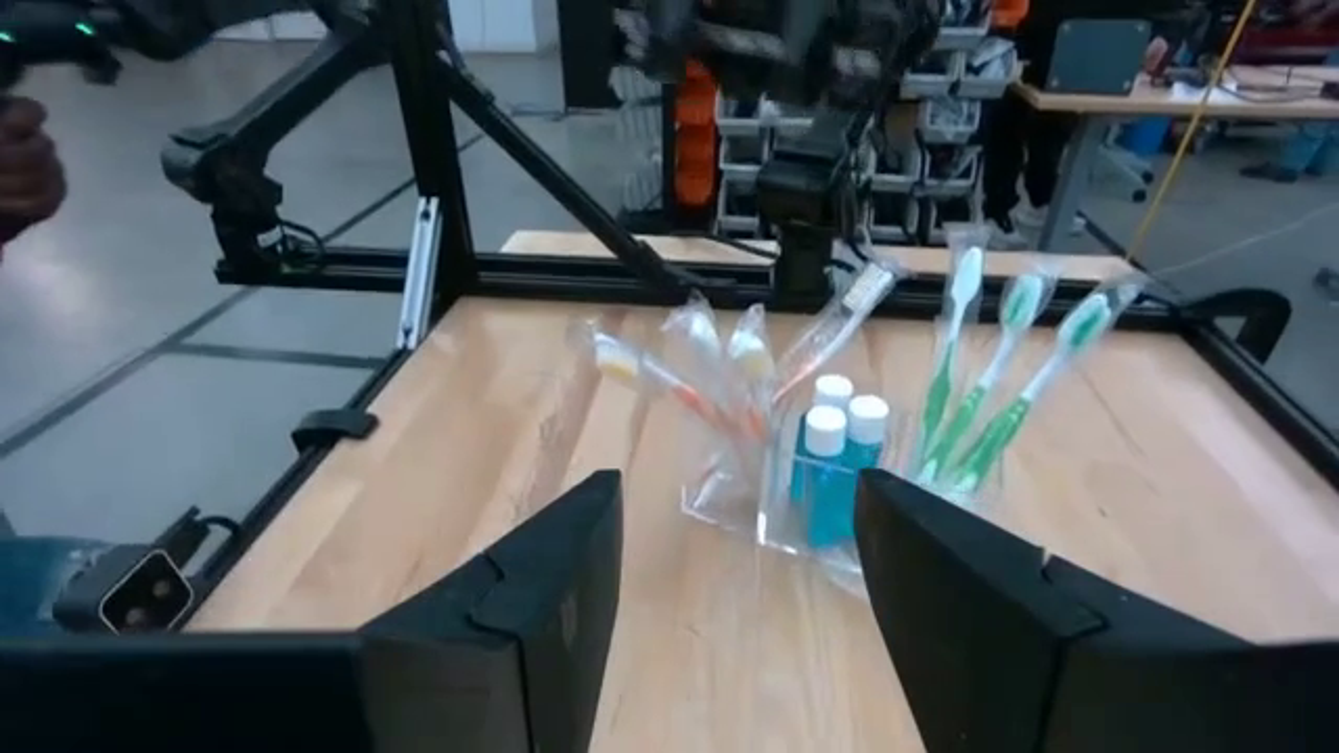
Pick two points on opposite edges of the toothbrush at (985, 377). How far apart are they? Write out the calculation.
Actual size ≈ 12.3 cm
Endpoints: (936, 477), (1036, 277)
Apparent size = √((1036 − 936)² + (477 − 277)²) = 224 px
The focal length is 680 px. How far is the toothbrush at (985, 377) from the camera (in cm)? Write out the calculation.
Distance = focal length × actual size ÷ apparent size = 680 × 12.3 ÷ 224 = 37.3 cm
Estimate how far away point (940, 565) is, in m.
0.078
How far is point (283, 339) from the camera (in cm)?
221.1
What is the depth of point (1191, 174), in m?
3.361
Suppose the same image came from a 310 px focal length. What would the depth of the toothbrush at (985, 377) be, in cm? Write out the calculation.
Distance = focal length × actual size ÷ apparent size = 310 × 12.3 ÷ 224 = 17.0 cm
